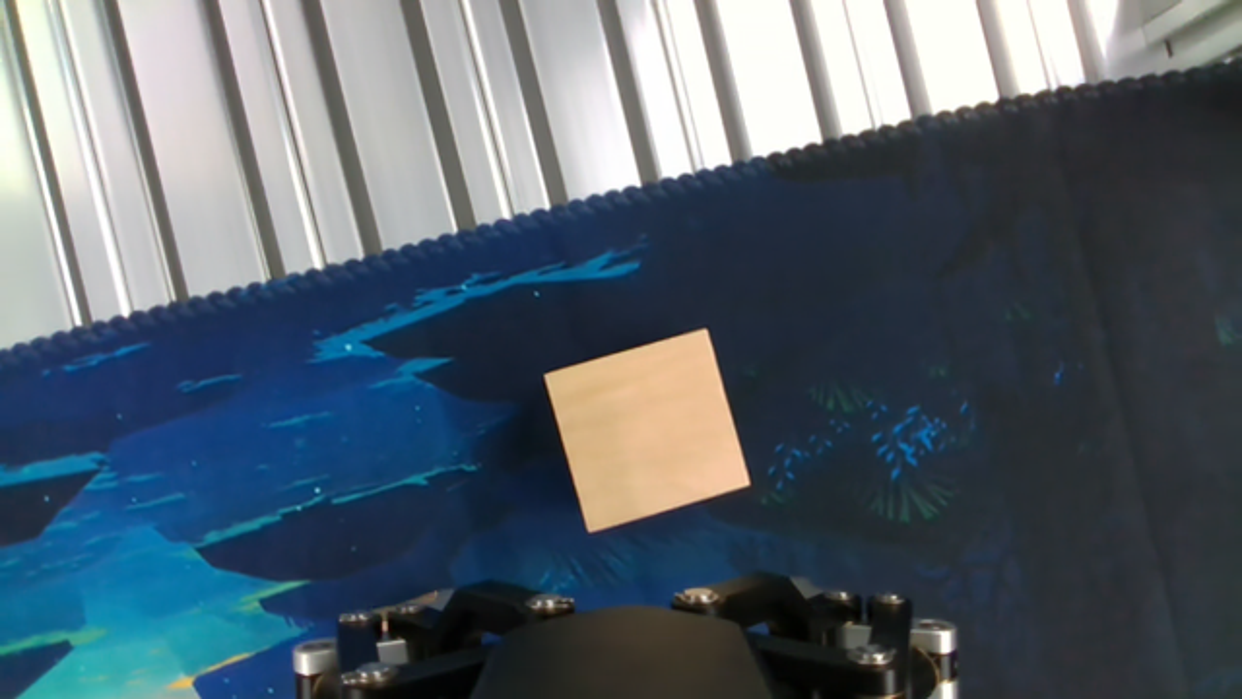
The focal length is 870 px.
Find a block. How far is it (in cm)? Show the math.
Position in the image: (641, 404)
Opposite edges: (567, 453), (728, 408)
Size in pixels = √((728 - 567)² + (453 - 408)²) = 167 px
Real size ≈ 6.0 cm
Depth = focal length × real size / size in pixels = 870 × 6.0 / 167 = 31.3 cm
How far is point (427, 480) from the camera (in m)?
0.366
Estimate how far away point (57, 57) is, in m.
0.360
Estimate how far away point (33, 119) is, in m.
0.359
